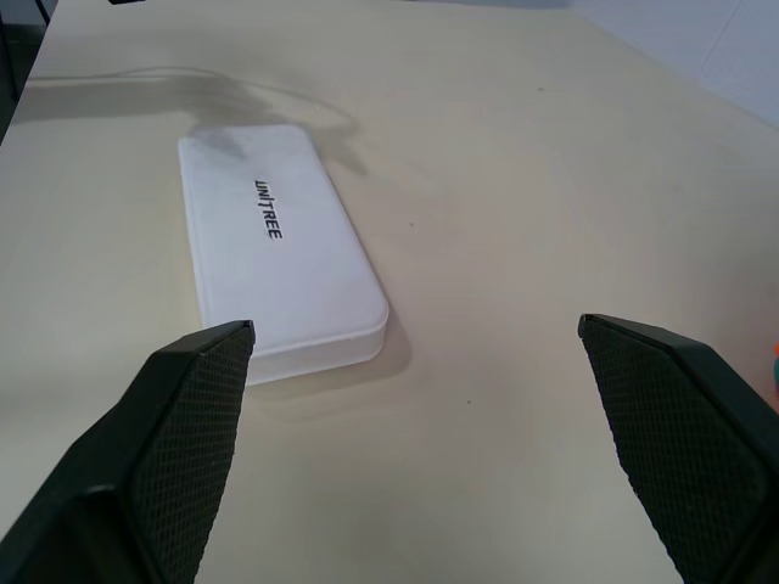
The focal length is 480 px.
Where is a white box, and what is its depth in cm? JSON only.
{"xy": [280, 260], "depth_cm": 22.8}
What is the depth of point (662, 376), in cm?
7.2
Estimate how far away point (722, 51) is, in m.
0.542
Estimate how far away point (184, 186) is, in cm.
26.1
